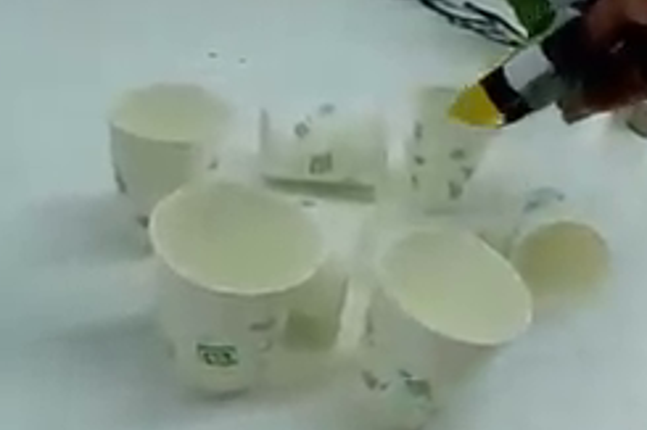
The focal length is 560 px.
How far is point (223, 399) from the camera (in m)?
0.262
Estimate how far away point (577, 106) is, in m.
0.370
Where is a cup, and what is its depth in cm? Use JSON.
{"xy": [236, 249], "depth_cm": 23.8}
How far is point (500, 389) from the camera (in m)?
0.299
